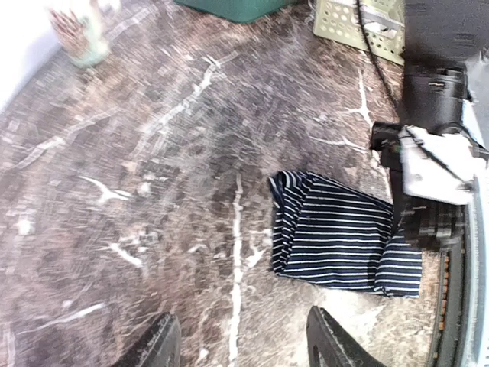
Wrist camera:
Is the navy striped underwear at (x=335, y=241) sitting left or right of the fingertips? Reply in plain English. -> With the gripper as reference, the navy striped underwear at (x=335, y=241) sits to the right.
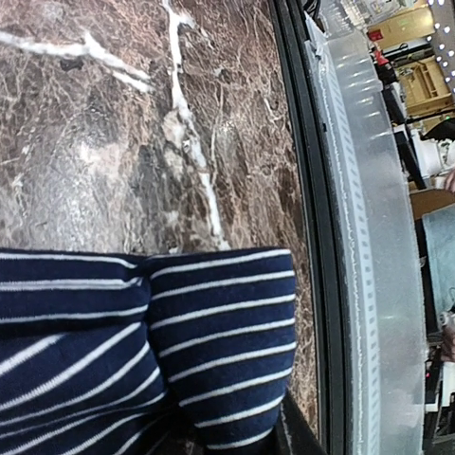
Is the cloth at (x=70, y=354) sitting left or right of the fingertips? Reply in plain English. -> With the gripper as reference, the cloth at (x=70, y=354) sits to the left.
